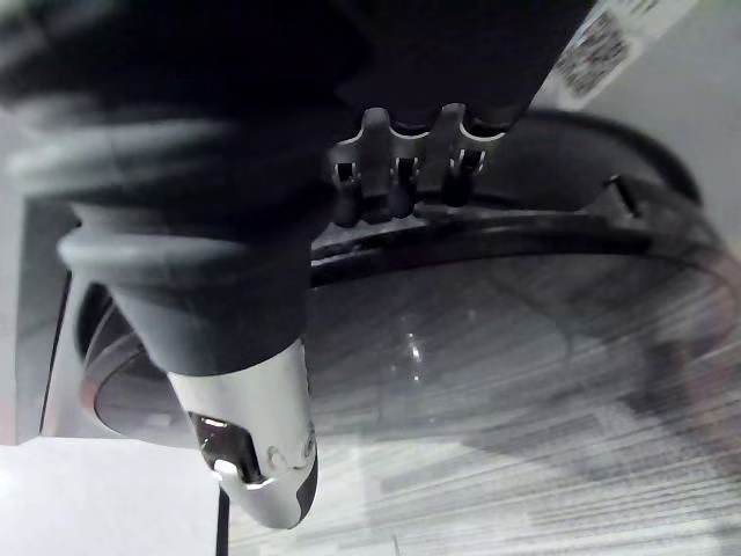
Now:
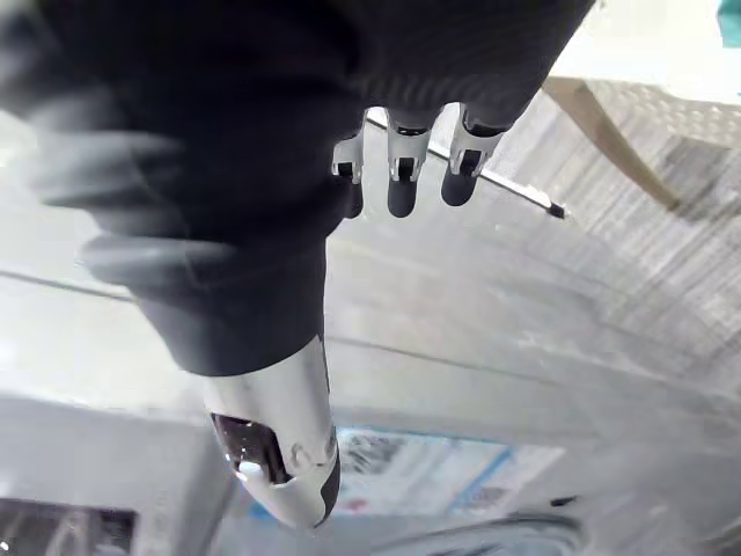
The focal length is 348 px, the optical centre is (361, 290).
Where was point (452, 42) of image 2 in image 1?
on the gripper
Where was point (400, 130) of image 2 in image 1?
on the gripper
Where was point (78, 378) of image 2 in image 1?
out of view
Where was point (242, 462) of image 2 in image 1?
on the gripper
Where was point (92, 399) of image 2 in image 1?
out of view
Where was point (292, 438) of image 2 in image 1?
on the gripper
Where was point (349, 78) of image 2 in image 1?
on the gripper
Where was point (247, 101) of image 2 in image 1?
on the gripper
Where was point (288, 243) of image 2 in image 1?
on the gripper
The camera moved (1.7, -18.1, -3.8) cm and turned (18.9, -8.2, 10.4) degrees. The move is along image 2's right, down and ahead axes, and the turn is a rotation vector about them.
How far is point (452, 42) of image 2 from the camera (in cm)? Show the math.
In image 1: it moves with the camera, so can't triangulate
Depth ≈ 6.5 cm
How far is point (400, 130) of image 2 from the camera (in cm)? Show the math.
In image 1: it moves with the camera, so can't triangulate
Depth ≈ 14.8 cm
